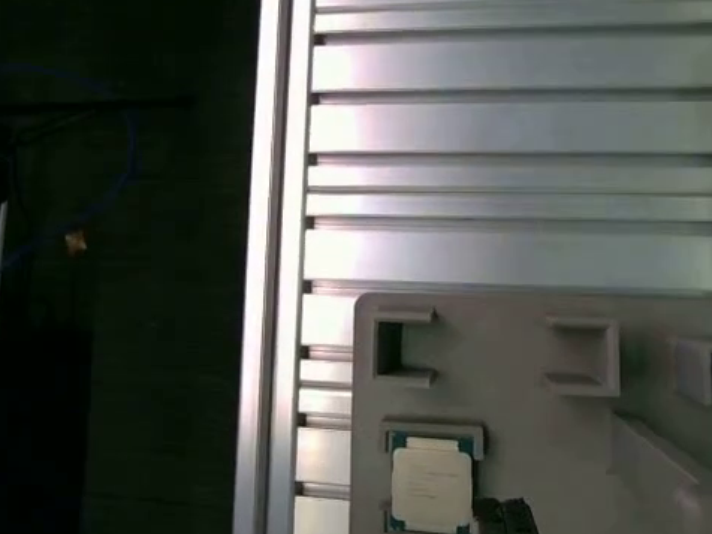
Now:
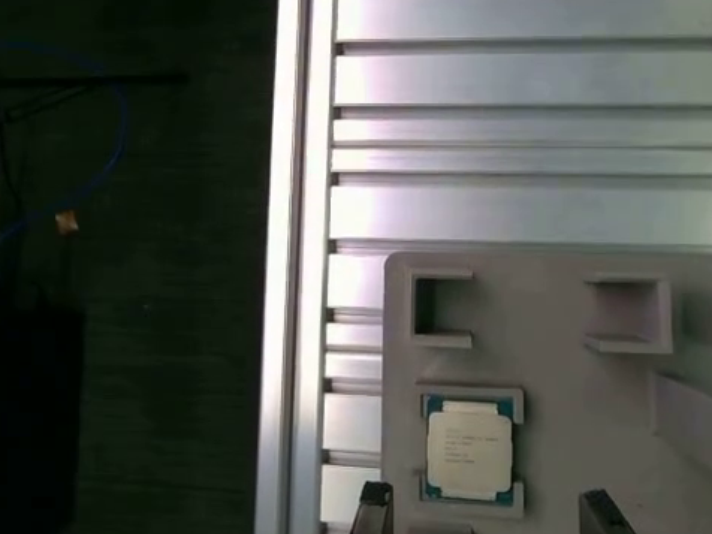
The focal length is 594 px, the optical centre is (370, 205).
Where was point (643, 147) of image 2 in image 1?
[604, 193]
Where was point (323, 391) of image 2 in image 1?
[297, 425]
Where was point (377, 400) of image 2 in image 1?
[347, 434]
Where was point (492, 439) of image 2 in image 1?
[453, 475]
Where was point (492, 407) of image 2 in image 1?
[453, 444]
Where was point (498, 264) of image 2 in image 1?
[463, 305]
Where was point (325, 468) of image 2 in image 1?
[298, 500]
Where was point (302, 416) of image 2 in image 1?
[277, 449]
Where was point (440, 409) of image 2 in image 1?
[404, 445]
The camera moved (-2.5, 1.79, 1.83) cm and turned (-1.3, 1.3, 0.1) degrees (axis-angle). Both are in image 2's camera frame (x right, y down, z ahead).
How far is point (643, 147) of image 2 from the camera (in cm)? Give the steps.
Same point in image 1: (604, 193)
Lens distortion: small
Corrected for the turn = (604, 193) rotated by (1.3, -1.3, -0.1) degrees = (589, 179)
Parallax in x = 589 − 643 = -54 px
Pixels from centre = 589 − 370 = 219 px
Depth = (focal length × move right − pixels from centre × move ahead) / parallax = (594 × (-2.5) − 219 × 1.83) / (-54) = (-1485 − 400.77) / (-54) = -1885.77 / (-54) = 34.9 cm
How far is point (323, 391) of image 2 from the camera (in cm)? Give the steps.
Same point in image 1: (297, 425)
Lens distortion: small
Corrected for the turn = (297, 425) rotated by (1.3, -1.3, -0.1) degrees = (284, 411)
Parallax in x = 284 − 323 = -39 px
Pixels from centre = 284 − 370 = -86 px
Depth = (focal length × move right − pixels from centre × move ahead) / parallax = (594 × (-2.5) − (-86) × 1.83) / (-39) = (-1485 − (-157.38)) / (-39) = -1327.62 / (-39) = 34.0 cm
